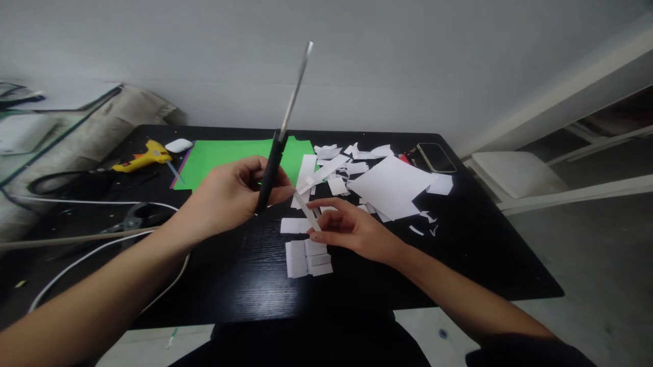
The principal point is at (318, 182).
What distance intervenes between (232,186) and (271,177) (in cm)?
4.1

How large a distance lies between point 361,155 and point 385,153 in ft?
0.232

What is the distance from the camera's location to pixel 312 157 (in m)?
0.457

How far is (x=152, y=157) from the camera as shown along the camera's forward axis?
40.1 cm

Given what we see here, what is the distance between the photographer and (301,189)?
15.24 inches

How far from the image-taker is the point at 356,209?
0.230m

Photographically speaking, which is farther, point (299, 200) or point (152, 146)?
point (152, 146)

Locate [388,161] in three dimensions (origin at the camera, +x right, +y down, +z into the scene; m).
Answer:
(0.198, -0.079, 0.457)

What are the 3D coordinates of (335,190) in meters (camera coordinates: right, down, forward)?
(0.041, 0.025, 0.393)

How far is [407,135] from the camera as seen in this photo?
0.548 meters

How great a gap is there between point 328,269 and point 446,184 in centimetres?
39.3

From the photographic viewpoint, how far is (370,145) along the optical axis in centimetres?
51.1

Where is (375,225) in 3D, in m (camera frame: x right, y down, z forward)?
(0.075, 0.075, 0.214)

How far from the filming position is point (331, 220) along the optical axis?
0.254 m

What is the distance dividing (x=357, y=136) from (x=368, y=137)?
3.8 cm

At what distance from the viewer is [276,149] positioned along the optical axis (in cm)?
14.7

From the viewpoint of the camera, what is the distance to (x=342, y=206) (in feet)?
0.774

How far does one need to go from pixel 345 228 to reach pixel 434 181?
322mm

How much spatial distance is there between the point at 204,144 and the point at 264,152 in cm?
17.0
